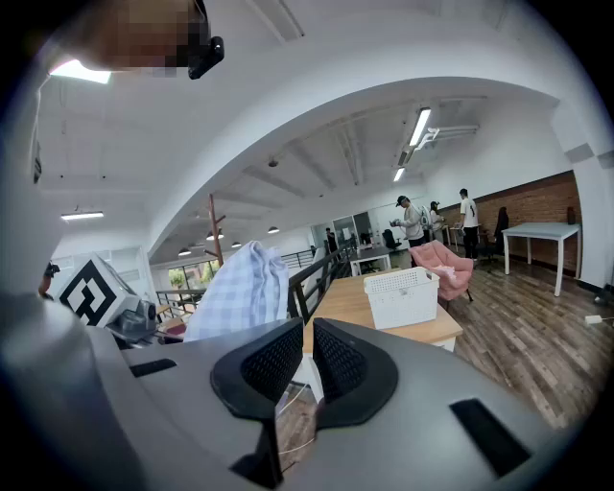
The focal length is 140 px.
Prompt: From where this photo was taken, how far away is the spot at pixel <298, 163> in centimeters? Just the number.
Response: 379

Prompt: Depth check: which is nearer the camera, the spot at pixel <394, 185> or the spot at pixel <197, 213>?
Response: spot at pixel <197, 213>

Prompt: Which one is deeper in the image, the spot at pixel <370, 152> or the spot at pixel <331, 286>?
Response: spot at pixel <370, 152>

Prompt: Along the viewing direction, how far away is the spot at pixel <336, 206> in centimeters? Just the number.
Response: 629

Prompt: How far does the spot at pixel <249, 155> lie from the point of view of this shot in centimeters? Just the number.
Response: 111

